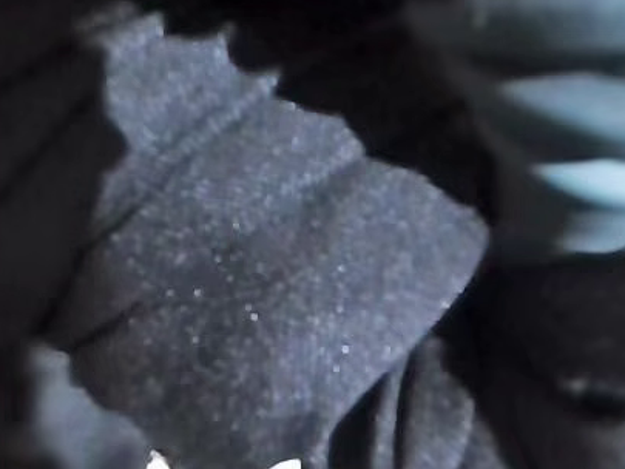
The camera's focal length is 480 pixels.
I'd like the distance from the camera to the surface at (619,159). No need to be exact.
3 inches.
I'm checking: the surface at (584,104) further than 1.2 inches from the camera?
Yep.
